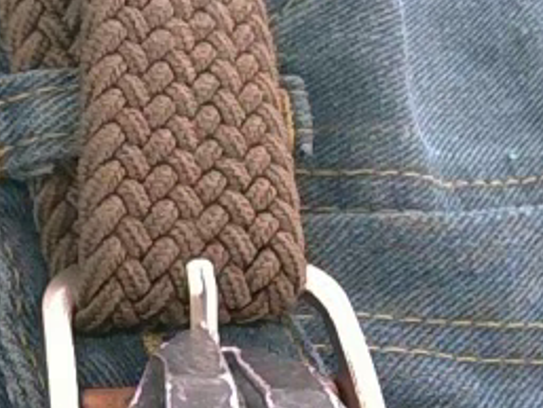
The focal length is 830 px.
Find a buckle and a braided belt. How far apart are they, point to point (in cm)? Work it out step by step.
Buckle: pixel (62, 383), depth ≈ 9.9 cm
Braided belt: pixel (161, 87), depth ≈ 10.4 cm
Difference across the image ≈ 3.8 cm
Depth difference = 10.4 - 9.9 = 0.5 cm
Straight-line distance = sqrt(difference across the image^2 + depth difference^2) = sqrt(3.8^2 + 0.5^2) = 3.8 cm
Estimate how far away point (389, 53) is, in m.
0.136
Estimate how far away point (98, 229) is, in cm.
10.0
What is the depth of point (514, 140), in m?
0.149
